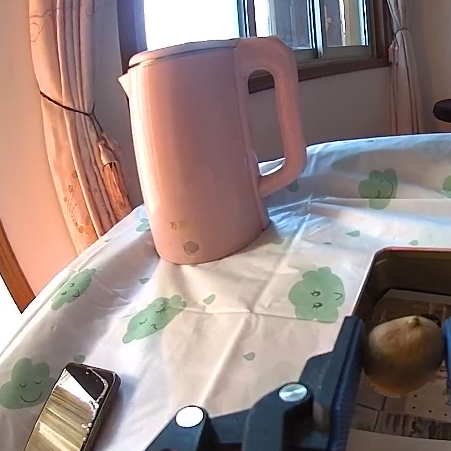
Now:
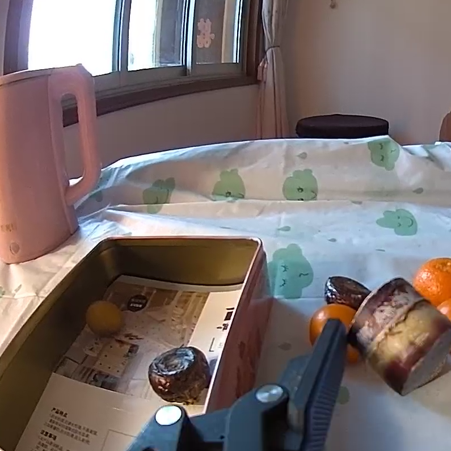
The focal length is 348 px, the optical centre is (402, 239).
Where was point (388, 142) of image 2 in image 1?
out of view
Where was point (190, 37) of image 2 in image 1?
[318, 20]
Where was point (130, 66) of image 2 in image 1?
hidden
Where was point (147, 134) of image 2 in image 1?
hidden
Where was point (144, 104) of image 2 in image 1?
hidden
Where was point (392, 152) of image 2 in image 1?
out of view
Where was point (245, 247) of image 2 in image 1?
out of view
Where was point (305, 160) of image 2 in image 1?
out of view
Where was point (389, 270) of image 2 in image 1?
out of view
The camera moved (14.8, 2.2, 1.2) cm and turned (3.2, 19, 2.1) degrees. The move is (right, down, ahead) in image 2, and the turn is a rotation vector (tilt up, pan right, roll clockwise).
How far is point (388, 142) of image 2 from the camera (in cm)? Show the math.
In image 1: out of view, so can't triangulate
Depth ≈ 47.5 cm
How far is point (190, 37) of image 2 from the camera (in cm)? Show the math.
In image 1: (318, 20)
Lens distortion: too large to triangulate
Depth ≈ 132.3 cm
